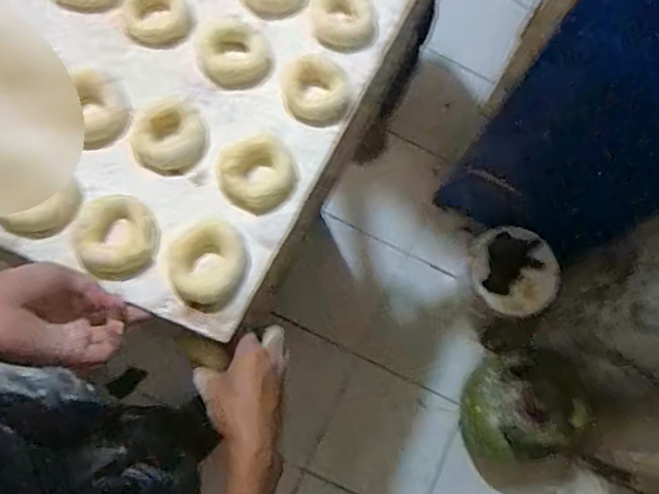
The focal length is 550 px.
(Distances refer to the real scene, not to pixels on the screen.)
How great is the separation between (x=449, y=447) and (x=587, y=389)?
0.380m

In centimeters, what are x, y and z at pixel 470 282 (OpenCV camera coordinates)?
(36.2, 9.0, 138.3)

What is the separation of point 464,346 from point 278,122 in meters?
0.965

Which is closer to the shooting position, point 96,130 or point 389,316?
point 96,130

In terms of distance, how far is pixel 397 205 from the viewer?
4.871 ft

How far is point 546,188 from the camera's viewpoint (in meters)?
1.286

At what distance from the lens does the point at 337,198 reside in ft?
4.971

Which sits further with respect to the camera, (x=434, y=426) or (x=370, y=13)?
(x=434, y=426)

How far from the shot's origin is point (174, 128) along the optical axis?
552mm

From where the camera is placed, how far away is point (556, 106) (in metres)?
1.243

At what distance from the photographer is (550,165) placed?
128.0 cm

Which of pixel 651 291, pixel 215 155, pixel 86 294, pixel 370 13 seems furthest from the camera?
pixel 651 291

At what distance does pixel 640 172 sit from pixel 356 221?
27.55 inches

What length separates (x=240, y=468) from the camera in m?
0.440

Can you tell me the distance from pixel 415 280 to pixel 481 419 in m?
0.405

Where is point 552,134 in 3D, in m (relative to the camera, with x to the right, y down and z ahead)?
(0.521, -0.261, 1.267)

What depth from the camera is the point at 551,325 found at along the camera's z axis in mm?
1258

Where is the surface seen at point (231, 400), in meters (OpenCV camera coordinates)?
(-0.083, 0.132, 0.473)

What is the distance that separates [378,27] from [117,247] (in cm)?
36.5

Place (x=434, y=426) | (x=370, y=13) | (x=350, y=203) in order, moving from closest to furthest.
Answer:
(x=370, y=13), (x=434, y=426), (x=350, y=203)

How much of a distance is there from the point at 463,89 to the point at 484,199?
282 millimetres

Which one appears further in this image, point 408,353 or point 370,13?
point 408,353

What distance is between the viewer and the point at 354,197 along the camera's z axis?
151.2cm
